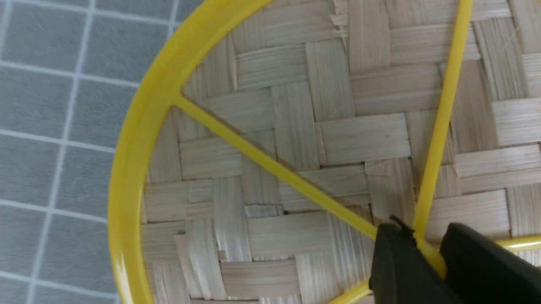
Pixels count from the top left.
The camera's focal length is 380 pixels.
Estimate how far from the lens the lid at <295, 126> is. Answer in a sentence.
The camera sees the lid at <295, 126> at a depth of 0.127 m.

Which one is closer to the lens, pixel <35, 199> or pixel <343, 135>, in this image? Answer in a sentence.
The nearer to the camera, of pixel <35, 199> and pixel <343, 135>, is pixel <343, 135>.

Estimate the true distance between the lid at <295, 126> and pixel <410, 222>. Answer in a sentence.
The distance of the lid at <295, 126> from pixel <410, 222> is about 0.048 m.

camera to pixel <410, 222> distance pls
Answer in a sentence.
By my estimate, pixel <410, 222> is 0.124 m from the camera.

Does pixel <382, 250> lie beyond 0.2 m of the camera? Reply YES or NO.
NO

what's the real distance pixel <188, 140> to pixel <310, 250>
Answer in a sentence.
A string stretched from pixel <188, 140> to pixel <310, 250> would measure 0.057 m.

Need depth of pixel <310, 250> from the camera. Answer in a sentence.
The distance between the lens and pixel <310, 250> is 0.128 m.

What's the range from the camera to pixel <287, 169>? Answer in a sentence.
The camera sees pixel <287, 169> at a depth of 0.126 m.

